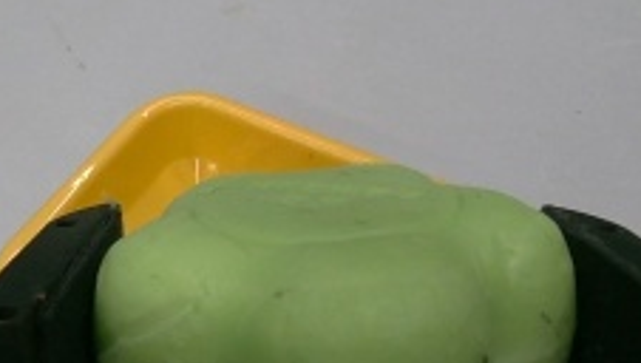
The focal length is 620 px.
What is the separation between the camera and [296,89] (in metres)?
0.244

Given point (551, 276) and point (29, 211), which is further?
point (29, 211)

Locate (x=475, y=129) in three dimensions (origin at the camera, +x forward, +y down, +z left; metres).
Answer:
(0.231, -0.019, -0.056)

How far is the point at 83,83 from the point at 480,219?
203mm

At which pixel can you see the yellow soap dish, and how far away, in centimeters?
[157,151], 18.9 centimeters

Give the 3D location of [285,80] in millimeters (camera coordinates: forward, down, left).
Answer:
(247, -39, 14)

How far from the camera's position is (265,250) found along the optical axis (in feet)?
0.240

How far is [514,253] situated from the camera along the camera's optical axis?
8.1 cm

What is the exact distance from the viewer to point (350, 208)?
0.081 m

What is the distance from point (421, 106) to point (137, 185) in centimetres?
11.1

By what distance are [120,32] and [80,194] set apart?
121 millimetres

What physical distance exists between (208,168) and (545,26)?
159 mm

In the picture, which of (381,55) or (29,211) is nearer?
(29,211)

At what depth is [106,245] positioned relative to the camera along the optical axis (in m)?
0.085

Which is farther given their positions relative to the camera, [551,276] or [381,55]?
[381,55]

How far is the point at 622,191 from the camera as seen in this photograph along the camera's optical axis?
213 millimetres

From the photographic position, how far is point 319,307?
6.5 centimetres

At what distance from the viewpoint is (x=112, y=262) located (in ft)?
0.256
